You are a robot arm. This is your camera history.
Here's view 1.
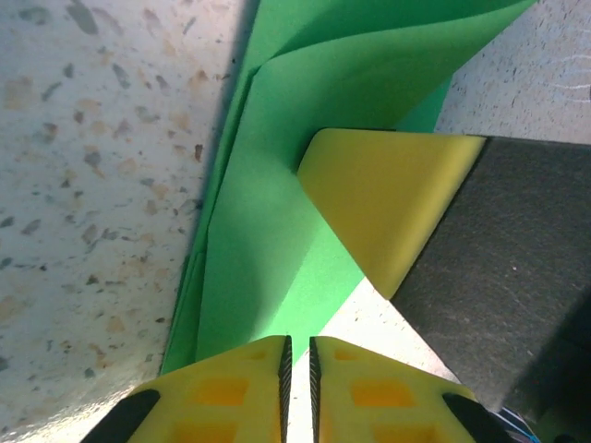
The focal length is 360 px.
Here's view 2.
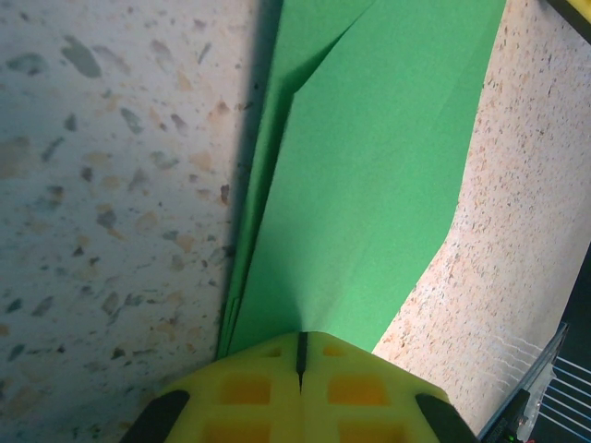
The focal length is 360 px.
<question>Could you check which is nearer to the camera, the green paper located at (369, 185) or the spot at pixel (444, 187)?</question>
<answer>green paper located at (369, 185)</answer>
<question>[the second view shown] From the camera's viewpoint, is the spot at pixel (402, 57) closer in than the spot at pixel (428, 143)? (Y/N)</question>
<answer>Y</answer>
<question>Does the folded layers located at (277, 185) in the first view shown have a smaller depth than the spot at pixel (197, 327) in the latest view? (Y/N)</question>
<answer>N</answer>
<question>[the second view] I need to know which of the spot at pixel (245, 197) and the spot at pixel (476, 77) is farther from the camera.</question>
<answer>spot at pixel (476, 77)</answer>
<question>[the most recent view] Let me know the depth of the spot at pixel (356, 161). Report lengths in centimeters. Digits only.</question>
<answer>8.3</answer>
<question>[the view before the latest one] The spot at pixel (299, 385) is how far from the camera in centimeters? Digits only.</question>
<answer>14.3</answer>
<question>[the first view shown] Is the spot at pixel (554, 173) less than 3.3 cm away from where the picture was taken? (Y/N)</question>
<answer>N</answer>
